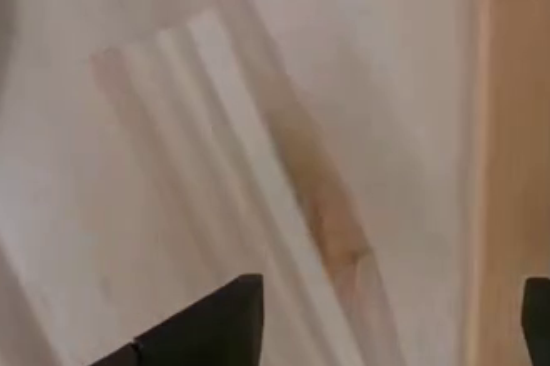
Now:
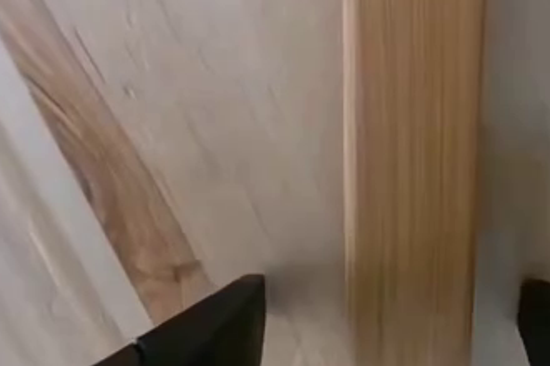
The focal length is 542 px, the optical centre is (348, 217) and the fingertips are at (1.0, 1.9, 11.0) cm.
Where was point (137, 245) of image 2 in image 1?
[329, 237]
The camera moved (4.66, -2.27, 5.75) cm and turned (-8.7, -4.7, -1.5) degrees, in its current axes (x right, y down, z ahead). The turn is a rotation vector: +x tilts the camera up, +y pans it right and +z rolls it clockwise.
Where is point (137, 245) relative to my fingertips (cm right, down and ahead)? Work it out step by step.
In image 1: (329, 237)
Lens distortion: small
Without the rotation = (329, 237) rotated by (8.7, 4.7, 1.5) degrees = (374, 154)
Disparity in x = 374 - 137 = 237 px
Pixels from centre = 374 - 348 = 26 px
Depth = (focal length * move right - pixels from centre * move ahead) / disparity = (542 * 4.66 - 26 * 5.75) / 237 = (2525.72 - 149.5) / 237 = 2376.22 / 237 = 10.0 cm
Right of the camera = (x - centre x) * depth / focal length = (137 - 348) * 10.0 / 542 = -3.9 cm
Down from the camera = (y - centre y) * depth / focal length = (245 - 217) * 10.0 / 542 = 0.5 cm
Offset = (right, down, depth) - fingertips = (-3.9, 0.5, 10.0) - (1.0, 1.9, 11.0) = (-4.9, -1.4, -1.0) cm
Between the fingers? maybe
